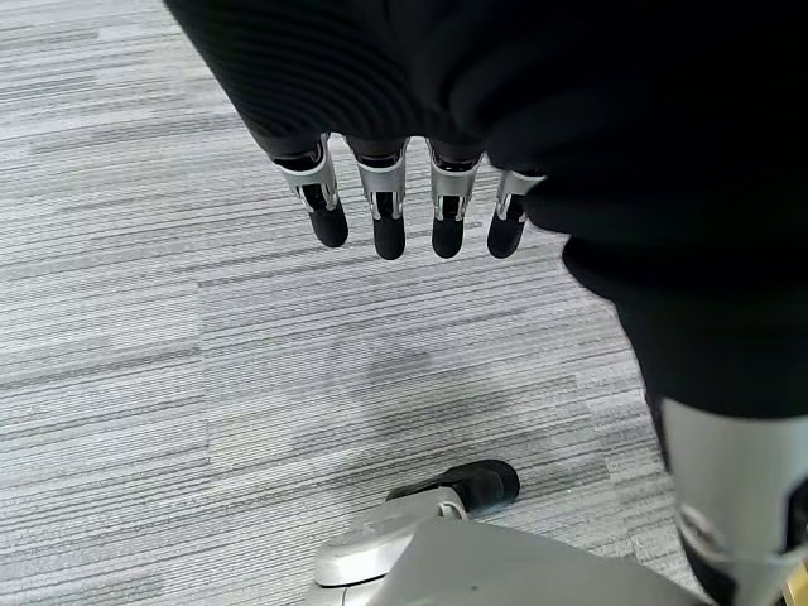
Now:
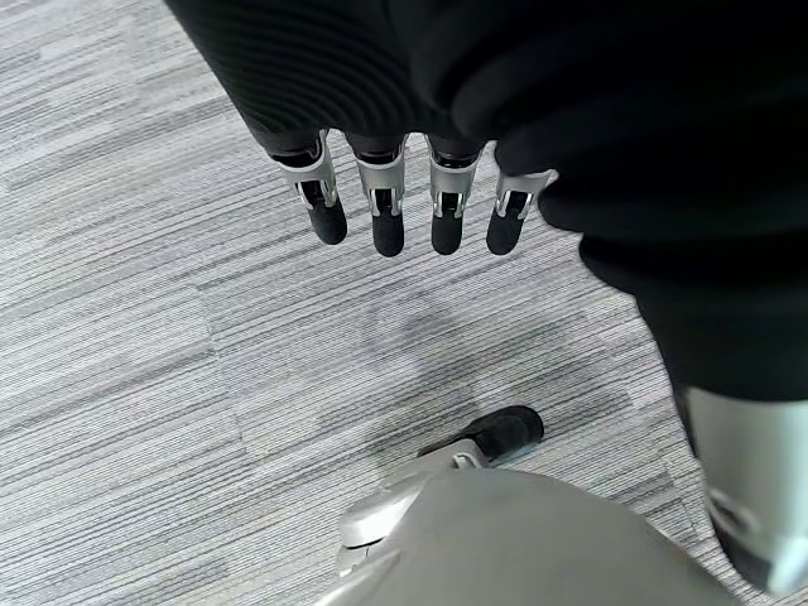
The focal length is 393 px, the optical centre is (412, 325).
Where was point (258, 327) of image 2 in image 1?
[251, 334]
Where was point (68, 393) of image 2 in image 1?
[38, 366]
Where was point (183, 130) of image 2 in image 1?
[221, 132]
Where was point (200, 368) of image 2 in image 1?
[181, 365]
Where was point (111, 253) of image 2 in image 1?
[120, 233]
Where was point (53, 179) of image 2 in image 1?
[80, 152]
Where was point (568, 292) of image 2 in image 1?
[562, 354]
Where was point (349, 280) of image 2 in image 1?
[351, 304]
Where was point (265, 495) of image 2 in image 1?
[219, 512]
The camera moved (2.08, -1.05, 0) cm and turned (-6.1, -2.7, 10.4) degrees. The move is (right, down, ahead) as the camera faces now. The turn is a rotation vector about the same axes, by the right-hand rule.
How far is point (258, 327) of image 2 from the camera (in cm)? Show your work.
In image 1: (251, 334)
Lens distortion: small
With the camera's turn undone = (251, 334) rotated by (6.1, 2.7, -10.4) degrees = (273, 319)
Disparity in x = 273 - 258 = 15 px
Pixels from centre = 273 - 412 = -139 px
Depth = (focal length * move right - pixels from centre * move ahead) / disparity = (393 * 2.08 - (-139) * 0) / 15 = (817.44 - 0) / 15 = 817.44 / 15 = 54.5 cm
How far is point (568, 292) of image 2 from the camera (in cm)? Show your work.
In image 1: (562, 354)
Lens distortion: small
With the camera's turn undone = (562, 354) rotated by (6.1, 2.7, -10.4) degrees = (583, 283)
Disparity in x = 583 - 568 = 15 px
Pixels from centre = 583 - 412 = 171 px
Depth = (focal length * move right - pixels from centre * move ahead) / disparity = (393 * 2.08 - 171 * 0) / 15 = (817.44 - 0) / 15 = 817.44 / 15 = 54.5 cm
